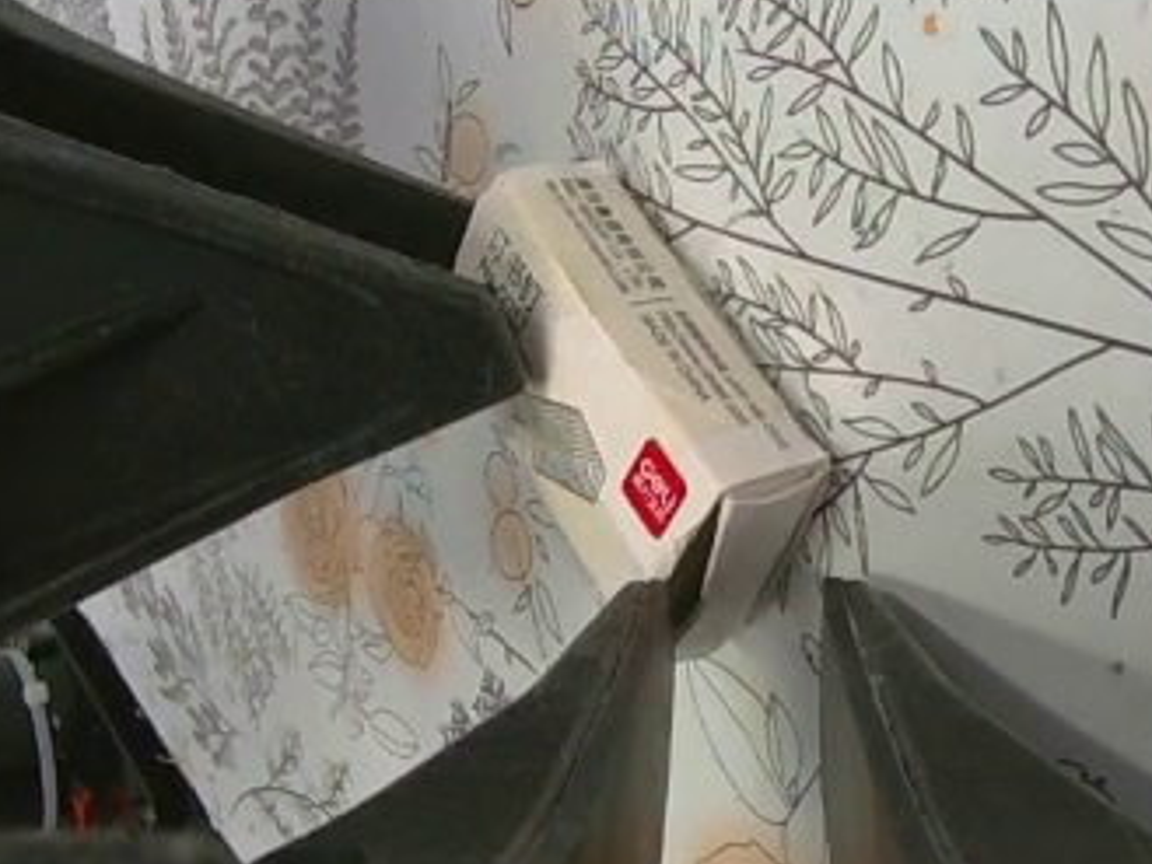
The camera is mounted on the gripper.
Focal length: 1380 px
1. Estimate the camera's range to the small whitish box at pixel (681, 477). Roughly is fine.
15 cm
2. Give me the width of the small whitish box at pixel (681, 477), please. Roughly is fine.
3 cm
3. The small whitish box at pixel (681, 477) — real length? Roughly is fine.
6 cm
